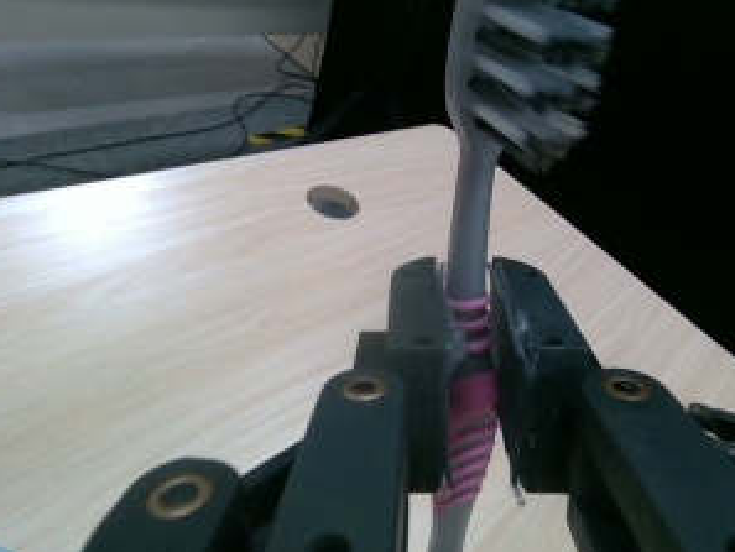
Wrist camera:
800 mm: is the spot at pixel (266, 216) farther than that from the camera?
No.
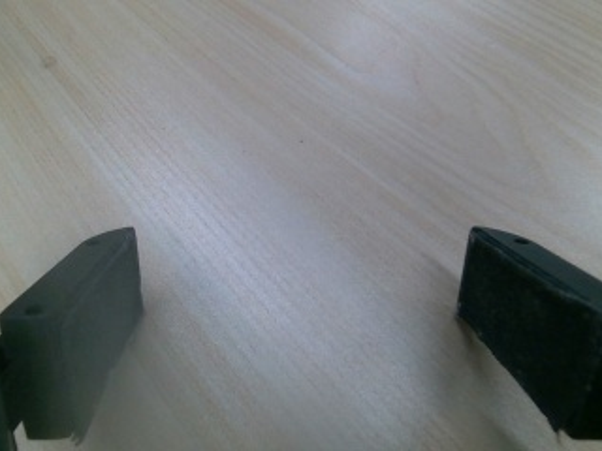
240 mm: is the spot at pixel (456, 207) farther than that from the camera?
No.
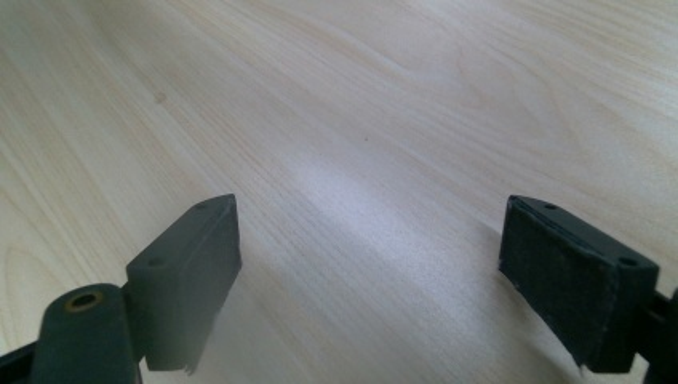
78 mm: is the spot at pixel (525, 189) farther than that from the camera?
Yes.
